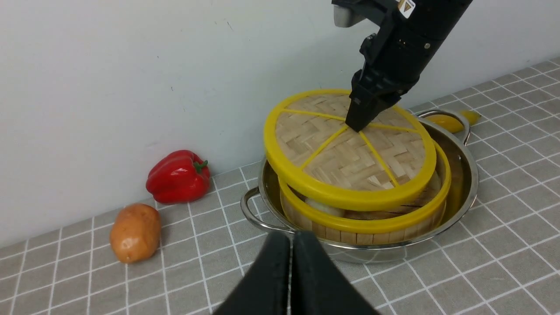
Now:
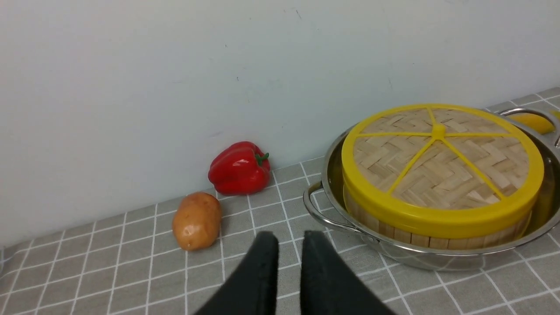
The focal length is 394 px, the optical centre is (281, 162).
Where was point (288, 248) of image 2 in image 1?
[229, 253]
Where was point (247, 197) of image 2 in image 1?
[188, 205]
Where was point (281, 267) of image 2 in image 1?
[222, 272]
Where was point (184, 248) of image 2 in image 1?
[124, 261]
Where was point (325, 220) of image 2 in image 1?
[262, 224]
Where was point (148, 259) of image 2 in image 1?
[86, 274]
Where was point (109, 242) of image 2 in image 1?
[43, 260]
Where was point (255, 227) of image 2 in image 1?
[196, 235]
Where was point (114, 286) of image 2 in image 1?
[51, 305]
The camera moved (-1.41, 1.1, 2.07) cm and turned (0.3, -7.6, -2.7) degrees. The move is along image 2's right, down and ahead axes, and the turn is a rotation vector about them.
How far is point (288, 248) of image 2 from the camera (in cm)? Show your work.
Match in image 1: (229, 253)
Lens distortion: small
With the camera's turn undone = (229, 253) rotated by (-0.3, 7.6, 2.7) degrees = (277, 253)
Parallax in x = 277 - 288 = -11 px
Pixels from centre = 277 - 281 = -4 px
Depth = (focal length * move right - pixels from centre * move ahead) / parallax = (394 * (-1.41) - (-4) * 2.07) / (-11) = (-555.54 - (-8.28)) / (-11) = -547.26 / (-11) = 49.8 cm
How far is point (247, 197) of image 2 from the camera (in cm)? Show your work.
Match in image 1: (188, 205)
Lens distortion: small
With the camera's turn undone = (188, 205) rotated by (-0.3, 7.6, 2.7) degrees = (240, 203)
Parallax in x = 240 - 247 = -7 px, too small to triangulate
Depth ~ 58.6 cm
